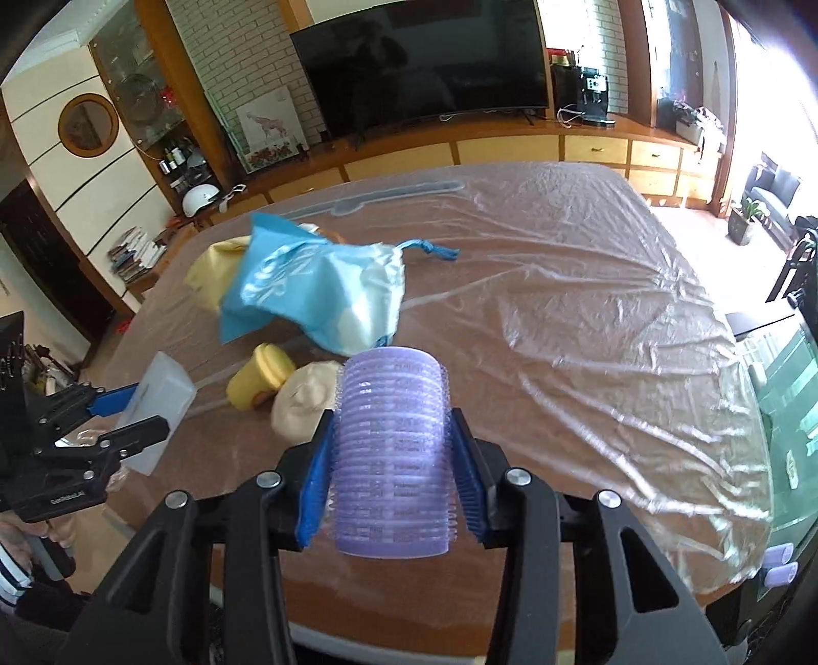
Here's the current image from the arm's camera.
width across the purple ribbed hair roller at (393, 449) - 3.6 cm
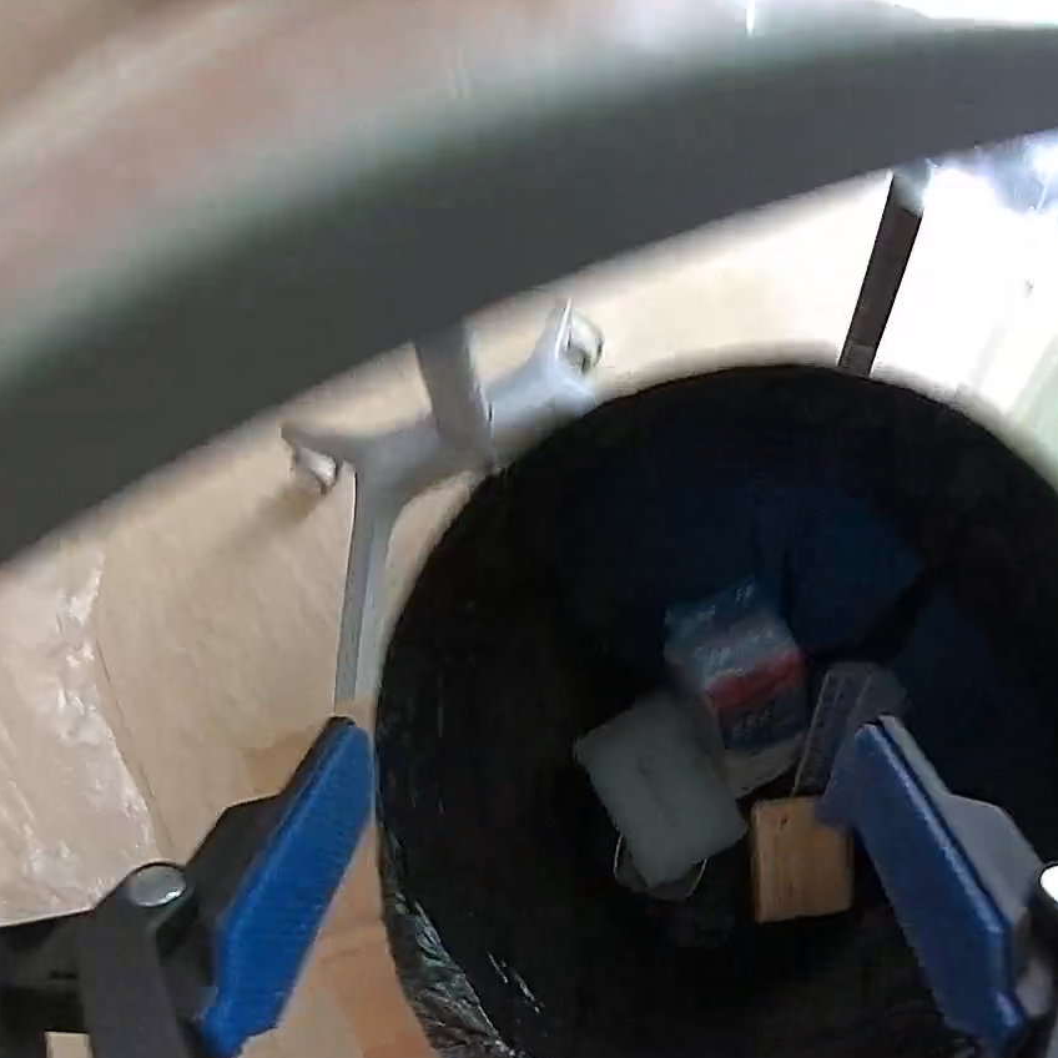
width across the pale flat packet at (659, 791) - 5.2 cm
